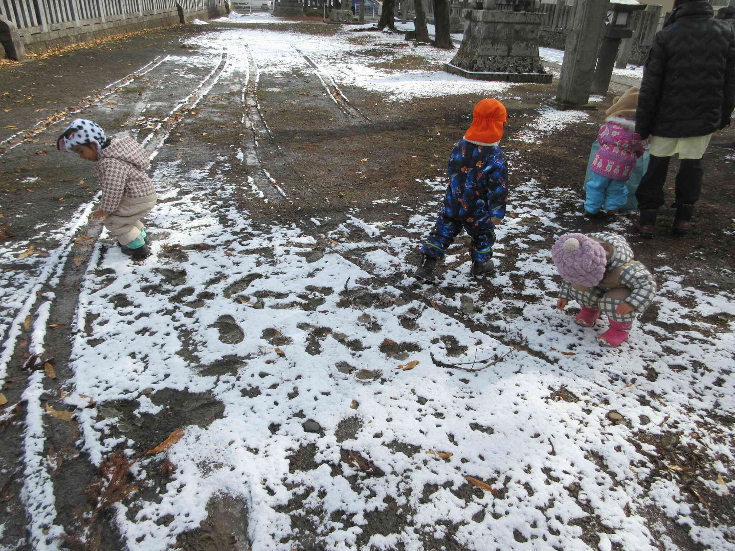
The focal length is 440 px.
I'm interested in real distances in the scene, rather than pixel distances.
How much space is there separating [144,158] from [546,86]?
9627mm

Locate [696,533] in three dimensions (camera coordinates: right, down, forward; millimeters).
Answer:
(1276, 1003, 1705)

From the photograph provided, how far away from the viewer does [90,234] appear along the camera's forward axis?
3645 mm

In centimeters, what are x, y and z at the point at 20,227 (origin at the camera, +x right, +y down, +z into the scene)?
(-288, -39, 365)

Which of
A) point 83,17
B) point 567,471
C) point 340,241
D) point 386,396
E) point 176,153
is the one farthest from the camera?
point 83,17

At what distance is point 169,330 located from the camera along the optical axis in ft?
8.76

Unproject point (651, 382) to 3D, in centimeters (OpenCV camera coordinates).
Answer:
(153, 58, 237)

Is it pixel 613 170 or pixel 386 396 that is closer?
pixel 386 396

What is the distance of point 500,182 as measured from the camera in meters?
2.91

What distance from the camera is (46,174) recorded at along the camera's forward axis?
4.62 metres

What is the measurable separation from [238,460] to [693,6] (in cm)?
447

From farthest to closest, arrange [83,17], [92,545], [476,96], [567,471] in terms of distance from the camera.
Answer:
[83,17], [476,96], [567,471], [92,545]

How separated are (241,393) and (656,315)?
2.64m

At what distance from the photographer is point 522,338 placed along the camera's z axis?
270 cm

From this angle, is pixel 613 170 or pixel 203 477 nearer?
pixel 203 477

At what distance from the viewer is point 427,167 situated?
17.5ft

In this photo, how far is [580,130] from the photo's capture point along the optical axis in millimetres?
6840

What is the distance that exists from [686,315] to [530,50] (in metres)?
9.60

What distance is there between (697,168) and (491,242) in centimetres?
197

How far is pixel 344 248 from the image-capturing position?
11.9 ft

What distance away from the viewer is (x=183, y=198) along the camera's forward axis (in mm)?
4293

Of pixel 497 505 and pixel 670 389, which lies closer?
pixel 497 505

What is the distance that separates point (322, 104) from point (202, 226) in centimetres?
515
